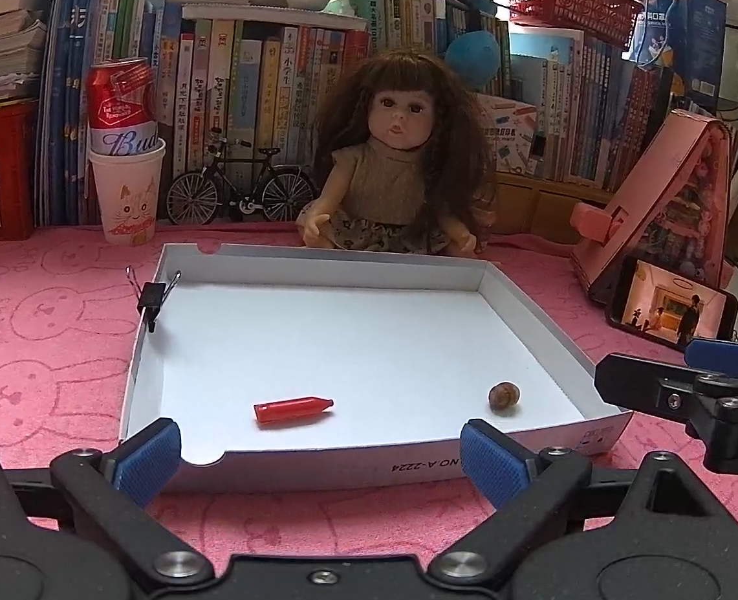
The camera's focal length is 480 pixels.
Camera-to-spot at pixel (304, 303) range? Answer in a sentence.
The camera is 39.5 cm from the spot at pixel (304, 303).

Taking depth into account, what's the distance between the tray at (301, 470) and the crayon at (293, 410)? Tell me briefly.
About 5.4 cm apart.

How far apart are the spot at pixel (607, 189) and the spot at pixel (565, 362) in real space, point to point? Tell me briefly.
Approximately 50.7 cm.

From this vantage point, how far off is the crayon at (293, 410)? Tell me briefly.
About 26.5 cm.

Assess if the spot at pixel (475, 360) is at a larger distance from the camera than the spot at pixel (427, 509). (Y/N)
Y

